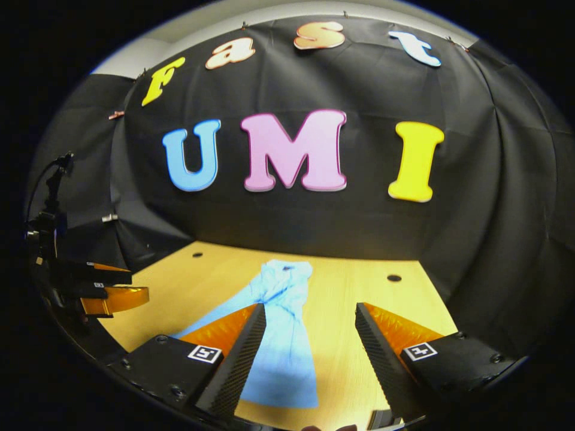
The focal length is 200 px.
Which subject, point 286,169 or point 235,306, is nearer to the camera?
point 235,306

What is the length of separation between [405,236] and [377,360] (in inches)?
26.91

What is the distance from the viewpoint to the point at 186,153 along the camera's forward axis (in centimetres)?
68.6

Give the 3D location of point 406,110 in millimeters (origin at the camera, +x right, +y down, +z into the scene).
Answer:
(375, -399, 445)

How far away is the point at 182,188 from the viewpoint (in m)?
0.750

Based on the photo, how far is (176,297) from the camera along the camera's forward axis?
48.8 cm

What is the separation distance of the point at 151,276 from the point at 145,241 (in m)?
0.384

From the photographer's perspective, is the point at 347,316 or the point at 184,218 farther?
the point at 184,218

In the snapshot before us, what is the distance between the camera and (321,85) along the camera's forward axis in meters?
0.496

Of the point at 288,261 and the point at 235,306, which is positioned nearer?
the point at 235,306

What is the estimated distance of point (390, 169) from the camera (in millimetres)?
545

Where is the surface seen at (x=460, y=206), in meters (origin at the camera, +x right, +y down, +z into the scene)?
(0.642, -0.044, 0.497)

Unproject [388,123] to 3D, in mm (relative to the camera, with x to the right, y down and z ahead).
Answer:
(313, -341, 486)

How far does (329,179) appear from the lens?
61.5 centimetres

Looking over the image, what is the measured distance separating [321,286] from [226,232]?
0.502 meters

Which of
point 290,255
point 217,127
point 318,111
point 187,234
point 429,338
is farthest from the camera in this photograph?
point 187,234

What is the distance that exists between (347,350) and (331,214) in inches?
19.70

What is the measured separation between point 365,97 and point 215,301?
2.828 feet

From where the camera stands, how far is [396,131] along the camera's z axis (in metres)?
0.488

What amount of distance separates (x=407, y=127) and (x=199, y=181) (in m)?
0.797

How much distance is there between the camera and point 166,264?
27.85 inches

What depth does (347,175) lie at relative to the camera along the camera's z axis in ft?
1.955

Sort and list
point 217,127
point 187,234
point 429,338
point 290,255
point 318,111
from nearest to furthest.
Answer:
point 429,338
point 318,111
point 217,127
point 290,255
point 187,234
